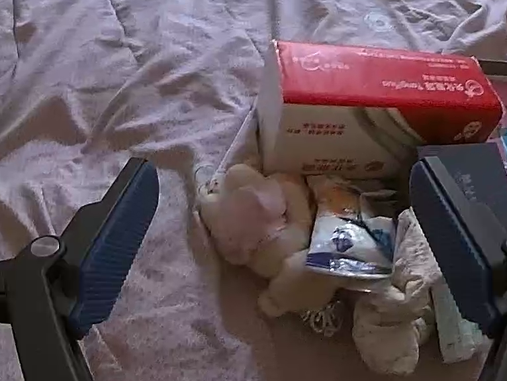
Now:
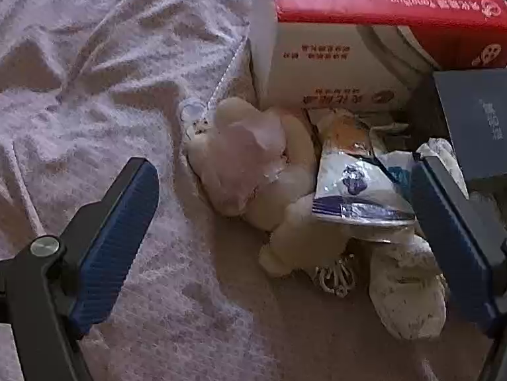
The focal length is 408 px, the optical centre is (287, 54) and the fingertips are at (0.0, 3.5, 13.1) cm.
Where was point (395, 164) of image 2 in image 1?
[378, 227]
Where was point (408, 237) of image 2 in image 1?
[385, 288]
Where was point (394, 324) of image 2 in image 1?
[373, 360]
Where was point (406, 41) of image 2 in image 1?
[394, 121]
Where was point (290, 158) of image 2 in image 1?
[289, 218]
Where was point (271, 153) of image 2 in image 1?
[273, 213]
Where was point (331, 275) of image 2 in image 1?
[320, 318]
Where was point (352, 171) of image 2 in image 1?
[341, 232]
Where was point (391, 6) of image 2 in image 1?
[383, 89]
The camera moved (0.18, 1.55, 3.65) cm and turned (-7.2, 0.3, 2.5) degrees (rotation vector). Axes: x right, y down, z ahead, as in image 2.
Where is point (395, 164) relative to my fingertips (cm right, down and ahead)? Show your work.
In image 1: (378, 227)
Lens distortion: too large to triangulate
Depth by eye ≈ 18.6 cm
Right of the camera ≈ 5.2 cm
Down from the camera ≈ 5.3 cm
From the fingertips = (right, down, depth) - fingertips = (5.2, 5.3, 18.6) - (0.0, 3.5, 13.1) = (5.2, 1.8, 5.5) cm
Is that point where the fingertips would close? no
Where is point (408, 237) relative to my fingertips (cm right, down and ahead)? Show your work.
In image 1: (385, 288)
Lens distortion: too large to triangulate
Depth by eye ≈ 16.4 cm
Right of the camera ≈ 5.4 cm
Down from the camera ≈ 8.2 cm
From the fingertips = (right, down, depth) - fingertips = (5.4, 8.2, 16.4) - (0.0, 3.5, 13.1) = (5.4, 4.7, 3.3) cm
Is that point where the fingertips would close? no
